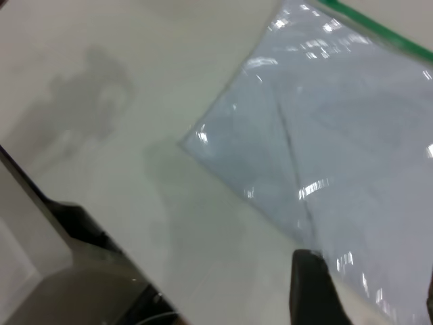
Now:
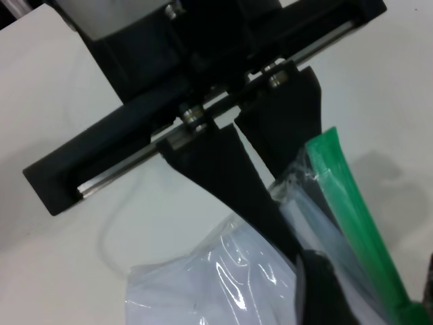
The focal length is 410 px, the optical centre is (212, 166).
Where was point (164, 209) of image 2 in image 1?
[190, 69]
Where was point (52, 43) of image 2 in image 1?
[42, 15]
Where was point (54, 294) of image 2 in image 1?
[146, 139]
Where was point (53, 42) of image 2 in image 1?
[43, 14]
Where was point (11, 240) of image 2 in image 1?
[96, 131]
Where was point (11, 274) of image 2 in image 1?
[109, 145]
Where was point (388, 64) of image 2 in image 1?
out of view
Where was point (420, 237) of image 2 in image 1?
[332, 17]
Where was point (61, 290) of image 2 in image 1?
[149, 135]
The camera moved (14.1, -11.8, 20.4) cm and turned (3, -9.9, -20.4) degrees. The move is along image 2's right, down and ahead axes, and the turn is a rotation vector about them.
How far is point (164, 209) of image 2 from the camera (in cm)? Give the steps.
Same point in image 1: (190, 69)
Lens distortion: small
Without the rotation = (190, 69) rotated by (-3, 9.9, 20.4) degrees = (291, 101)
Parallax in x = 291 - 164 = 127 px
Pixels from centre = 291 - 212 = 79 px
Depth = (focal length * move right - pixels from centre * move ahead) / parallax = (410 * 14.1 - 79 * 20.4) / 127 = (5781 - 1611.6) / 127 = 4169.4 / 127 = 32.8 cm
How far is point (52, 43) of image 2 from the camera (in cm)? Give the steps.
Same point in image 1: (42, 15)
Lens distortion: small
Without the rotation = (42, 15) rotated by (-3, 9.9, 20.4) degrees = (176, 10)
Parallax in x = 176 - 52 = 124 px
Pixels from centre = 176 - 212 = -36 px
Depth = (focal length * move right - pixels from centre * move ahead) / parallax = (410 * 14.1 - (-36) * 20.4) / 124 = (5781 - (-734.4)) / 124 = 6515.4 / 124 = 52.5 cm
